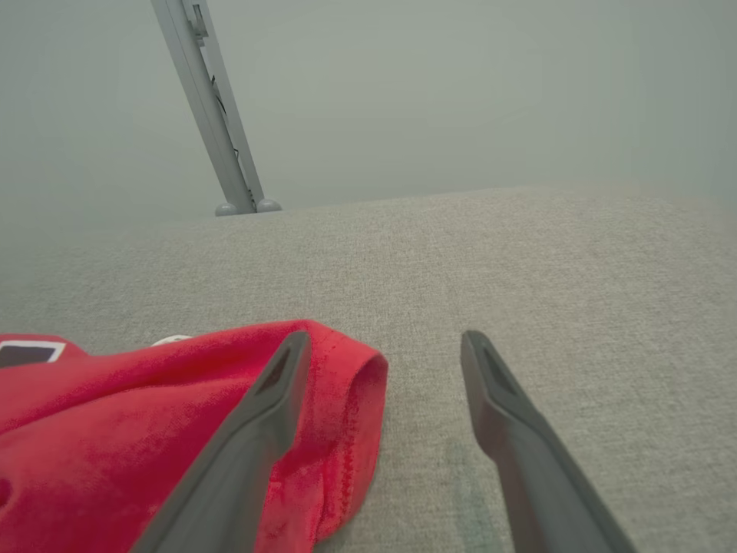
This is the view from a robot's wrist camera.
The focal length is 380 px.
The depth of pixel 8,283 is 250 mm.
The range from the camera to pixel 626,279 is 198 mm.
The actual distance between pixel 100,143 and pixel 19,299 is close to 460 mm.
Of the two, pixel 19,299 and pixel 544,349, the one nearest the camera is pixel 544,349.
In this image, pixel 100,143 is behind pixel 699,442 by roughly 466 mm.
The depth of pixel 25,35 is 509 mm.
